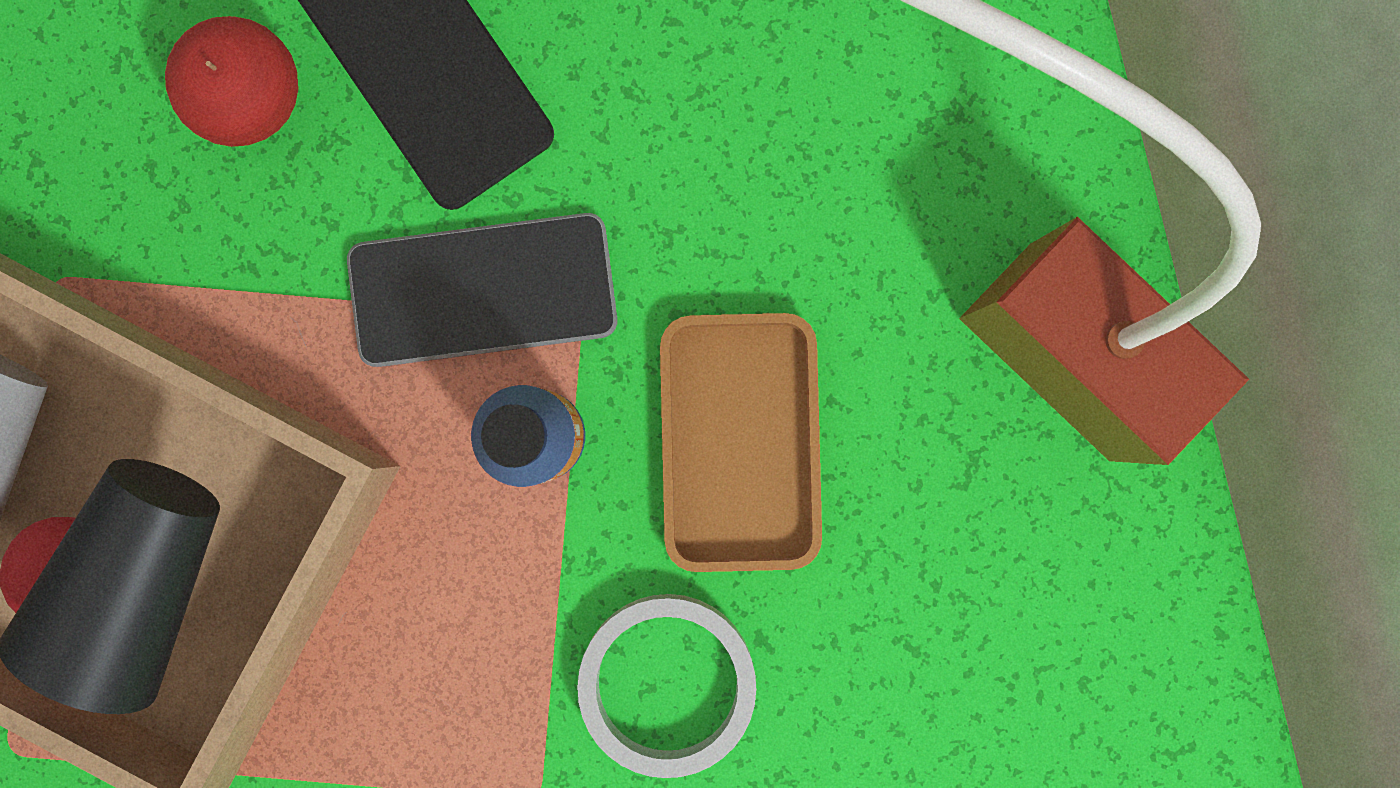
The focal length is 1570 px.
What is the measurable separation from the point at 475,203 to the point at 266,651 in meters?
0.266

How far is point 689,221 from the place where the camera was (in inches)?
34.18

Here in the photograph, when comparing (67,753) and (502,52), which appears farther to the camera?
(502,52)

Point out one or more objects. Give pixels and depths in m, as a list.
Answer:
- phone (482, 290): 0.857 m

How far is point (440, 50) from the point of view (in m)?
0.862

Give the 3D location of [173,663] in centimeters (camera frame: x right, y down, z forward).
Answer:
(-28.8, 14.7, 85.6)

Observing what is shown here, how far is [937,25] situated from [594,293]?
0.794ft

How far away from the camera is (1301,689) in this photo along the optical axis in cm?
100.2

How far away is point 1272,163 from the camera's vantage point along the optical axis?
2.789ft

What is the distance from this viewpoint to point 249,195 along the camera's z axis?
2.849 ft

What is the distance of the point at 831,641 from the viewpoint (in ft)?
2.829

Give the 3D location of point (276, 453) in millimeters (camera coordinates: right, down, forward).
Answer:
(-232, 33, 859)

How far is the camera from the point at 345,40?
862 millimetres

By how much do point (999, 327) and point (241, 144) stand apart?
41.2 cm

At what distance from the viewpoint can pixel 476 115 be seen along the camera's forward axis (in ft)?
2.826

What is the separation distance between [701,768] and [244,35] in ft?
1.488

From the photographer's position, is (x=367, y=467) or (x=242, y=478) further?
(x=242, y=478)
